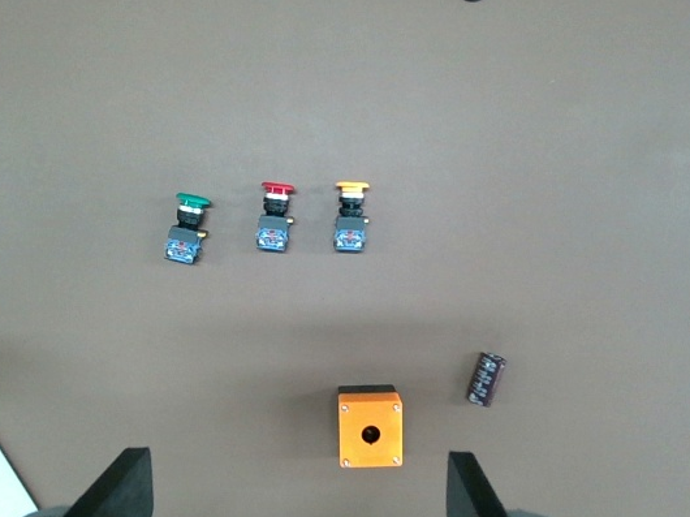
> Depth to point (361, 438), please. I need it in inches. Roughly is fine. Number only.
22
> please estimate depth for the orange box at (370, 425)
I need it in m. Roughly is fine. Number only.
0.57
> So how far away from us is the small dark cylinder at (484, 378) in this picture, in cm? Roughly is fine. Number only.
61
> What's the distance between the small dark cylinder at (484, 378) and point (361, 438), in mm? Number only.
168
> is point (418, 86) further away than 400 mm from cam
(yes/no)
Yes
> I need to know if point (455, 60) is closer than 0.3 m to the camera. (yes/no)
No
